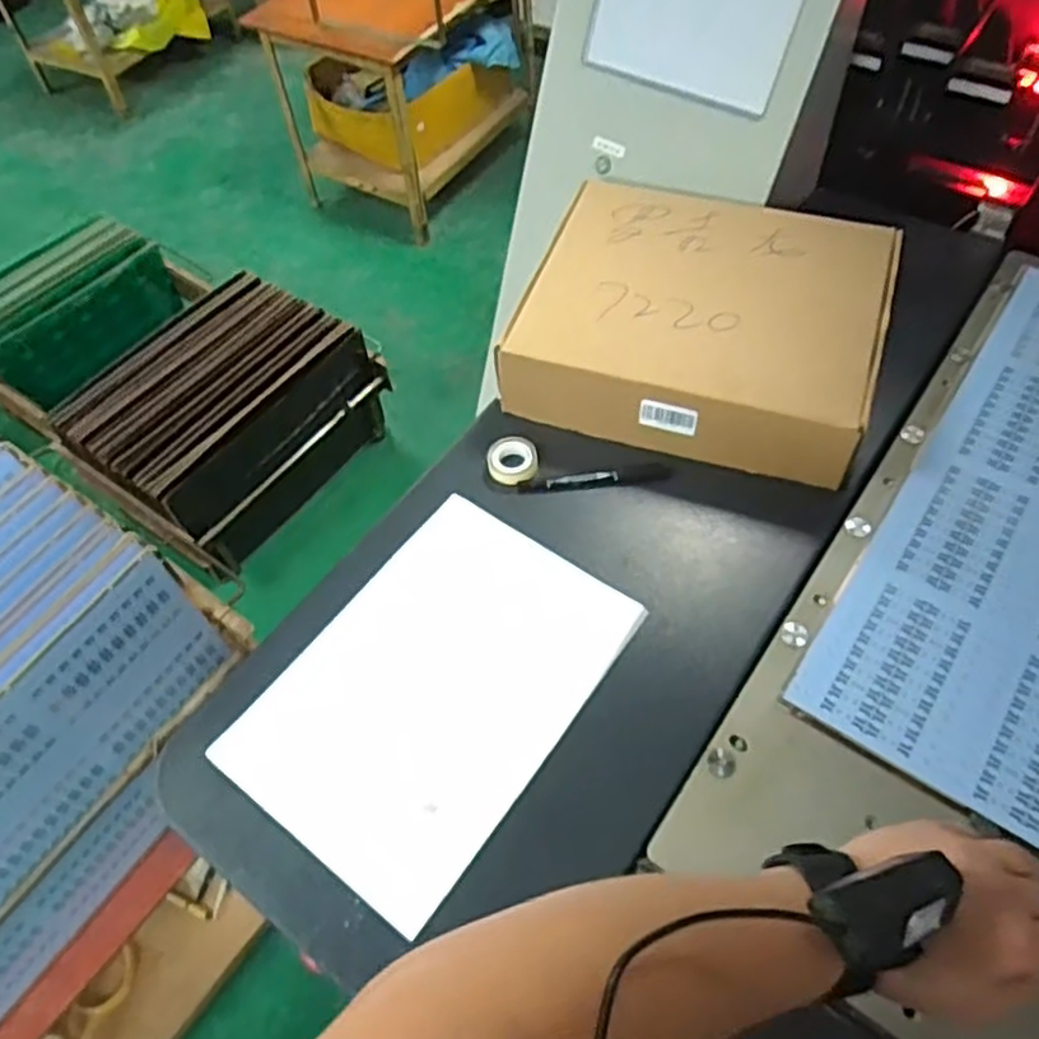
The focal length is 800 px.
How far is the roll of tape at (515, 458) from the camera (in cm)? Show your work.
Opposite edges: (485, 461), (538, 461)
Actual size ≈ 4.8 cm
Apparent size = 538 − 485 = 53 px
Depth = focal length × actual size ÷ apparent size = 800 × 4.8 ÷ 53 = 72.5 cm
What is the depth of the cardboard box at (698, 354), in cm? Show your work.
Opposite edges: (525, 292), (881, 365)
Actual size ≈ 34.6 cm
Apparent size = √((881 − 525)² + (365 − 292)²) = 363 px
Depth = focal length × actual size ÷ apparent size = 800 × 34.6 ÷ 363 = 76.3 cm
